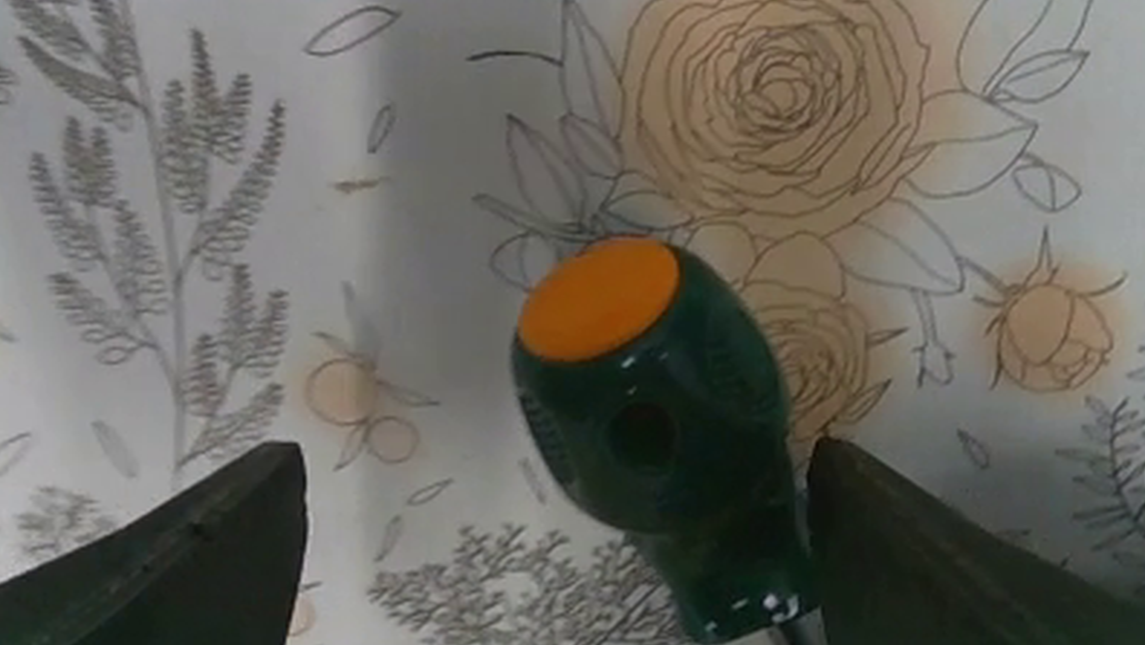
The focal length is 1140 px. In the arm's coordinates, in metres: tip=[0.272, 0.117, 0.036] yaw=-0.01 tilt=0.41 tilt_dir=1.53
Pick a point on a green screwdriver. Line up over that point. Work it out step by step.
Green screwdriver: pixel (643, 362)
Where the gripper would land: (554, 462)
Error right in the image ≈ 0.011 m
Error up in the image ≈ 0.018 m
Image right, in the arm's axes = (cos(yaw), sin(yaw)) = (cos(-0.01), sin(-0.01)) = (1.000, -0.010)
Image up, in the arm's axes = (-sin(yaw), cos(yaw)) = (0.010, 1.000)
Move = error right × image right + error up × image up = 0.011 × (1.000, -0.010) + 0.018 × (0.010, 1.000) = (0.011, 0.018) m
Goal = tip + move = (0.272, 0.117) + (0.011, 0.018) = (0.283, 0.135) m
Length of the move = √(0.011² + 0.018²) = 0.021 m
Already lined up (within 0.02 m)? 0.021 ≥ 0.02, so no
